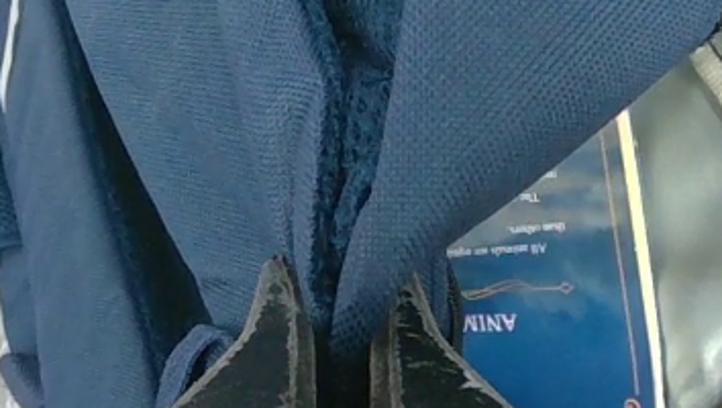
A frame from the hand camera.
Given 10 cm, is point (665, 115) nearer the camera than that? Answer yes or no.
No.
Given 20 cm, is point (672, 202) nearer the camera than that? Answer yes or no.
No.
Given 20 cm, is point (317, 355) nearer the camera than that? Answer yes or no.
Yes.
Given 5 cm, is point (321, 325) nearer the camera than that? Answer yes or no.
No.
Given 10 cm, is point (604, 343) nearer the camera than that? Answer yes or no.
No.
